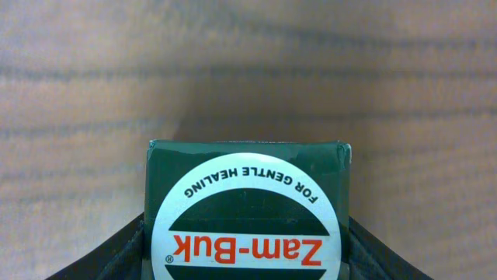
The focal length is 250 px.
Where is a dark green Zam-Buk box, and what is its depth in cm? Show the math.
Location: (247, 198)
Edge pixels: (145, 209), (348, 211)
Apparent span = sqrt((348 - 145)^2 + (211 - 209)^2) = 203 px
True span: about 6.1 cm
Distance from the camera = focal length * true span / apparent span = 250 * 6.1 / 203 = 7.5 cm
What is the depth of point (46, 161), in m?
0.10
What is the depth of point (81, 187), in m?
0.10
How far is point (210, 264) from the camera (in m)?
0.07
